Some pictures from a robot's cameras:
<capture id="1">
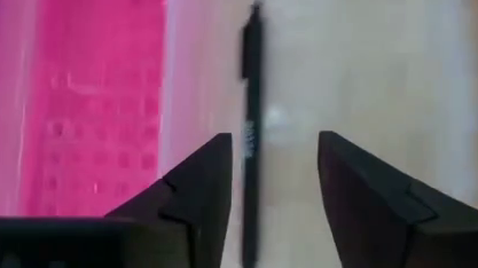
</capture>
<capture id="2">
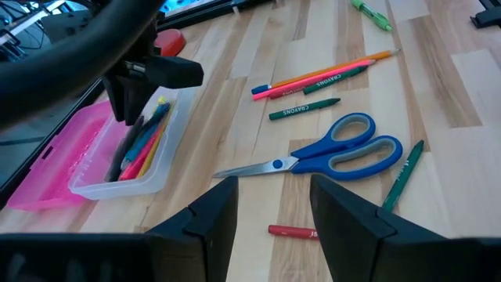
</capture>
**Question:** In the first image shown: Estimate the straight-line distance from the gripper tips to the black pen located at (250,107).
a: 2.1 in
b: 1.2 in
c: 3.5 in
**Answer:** c

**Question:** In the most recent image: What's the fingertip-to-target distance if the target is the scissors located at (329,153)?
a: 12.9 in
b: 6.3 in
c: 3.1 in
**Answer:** b

